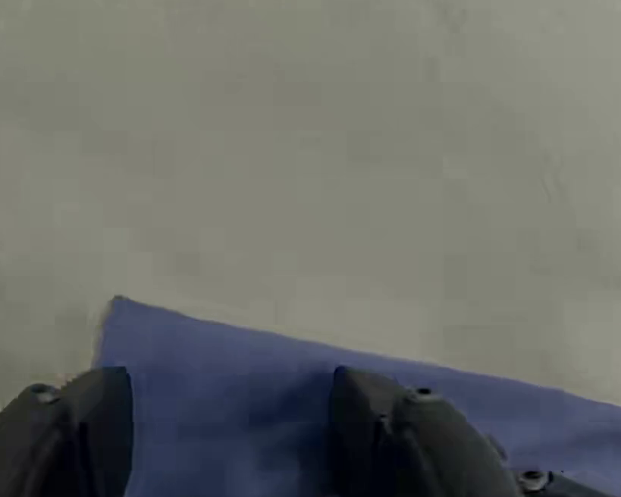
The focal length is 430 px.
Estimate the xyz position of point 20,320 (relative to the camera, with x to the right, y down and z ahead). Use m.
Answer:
(-0.084, 0.025, 0.108)

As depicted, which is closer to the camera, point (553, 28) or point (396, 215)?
point (396, 215)

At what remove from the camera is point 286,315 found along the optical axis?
133 mm

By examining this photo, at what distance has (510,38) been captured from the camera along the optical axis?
0.237 m

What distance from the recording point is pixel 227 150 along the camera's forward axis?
5.91 inches

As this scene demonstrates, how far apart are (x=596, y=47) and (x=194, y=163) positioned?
32.5 centimetres

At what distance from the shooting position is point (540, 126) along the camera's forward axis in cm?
20.7

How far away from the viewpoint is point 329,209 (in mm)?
152

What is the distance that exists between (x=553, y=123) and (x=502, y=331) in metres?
0.129

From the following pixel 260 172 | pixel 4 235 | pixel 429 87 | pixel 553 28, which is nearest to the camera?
pixel 4 235

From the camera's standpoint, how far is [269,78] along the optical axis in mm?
169

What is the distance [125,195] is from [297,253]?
2.37 inches

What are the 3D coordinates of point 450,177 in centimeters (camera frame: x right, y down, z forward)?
(5.8, -2.8, 17.4)

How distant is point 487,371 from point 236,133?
12.6 centimetres

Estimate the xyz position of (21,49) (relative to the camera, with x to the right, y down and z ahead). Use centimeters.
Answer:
(-12.2, -8.3, 14.2)

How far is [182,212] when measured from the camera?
0.447ft

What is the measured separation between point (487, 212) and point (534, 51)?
5.77 inches

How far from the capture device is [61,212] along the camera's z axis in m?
0.124

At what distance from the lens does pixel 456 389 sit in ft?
0.418

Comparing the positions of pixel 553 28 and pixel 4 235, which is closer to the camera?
pixel 4 235

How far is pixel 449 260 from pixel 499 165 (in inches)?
2.36

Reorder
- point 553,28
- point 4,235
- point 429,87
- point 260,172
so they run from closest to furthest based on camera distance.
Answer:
point 4,235 < point 260,172 < point 429,87 < point 553,28
